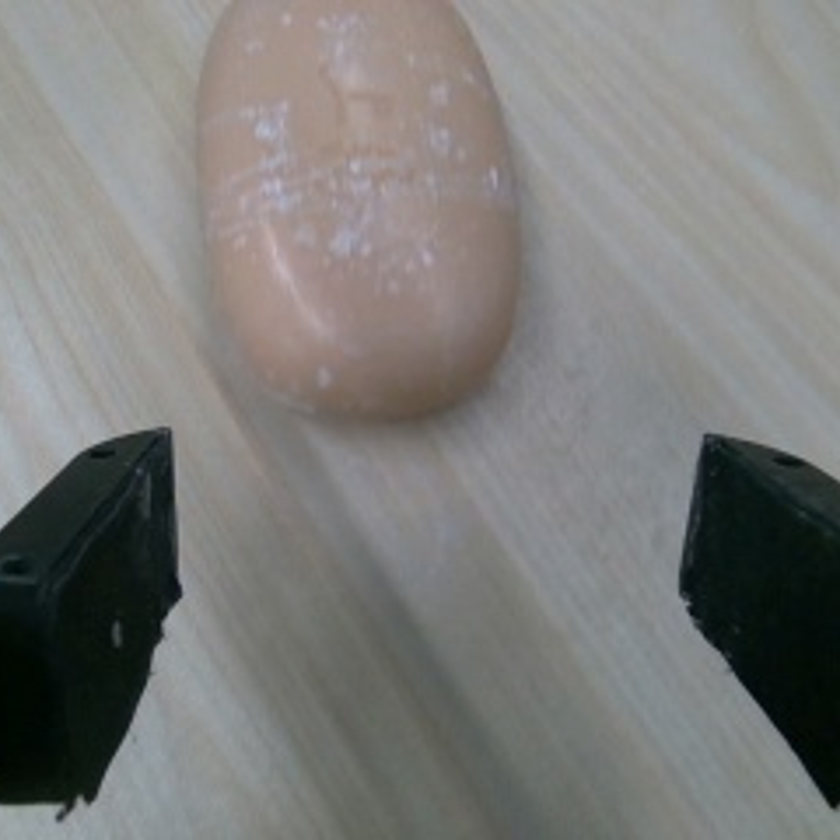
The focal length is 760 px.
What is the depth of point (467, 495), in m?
0.147
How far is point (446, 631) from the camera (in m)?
0.141
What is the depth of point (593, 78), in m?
0.166
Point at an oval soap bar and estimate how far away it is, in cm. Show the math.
Position in the image: (355, 159)
Endpoints: (204, 208), (516, 208)
Span in the image = 516 − 204 = 312 px
Real span ≈ 5.6 cm
Depth = focal length × real span / span in the image = 760 × 5.6 / 312 = 13.6 cm
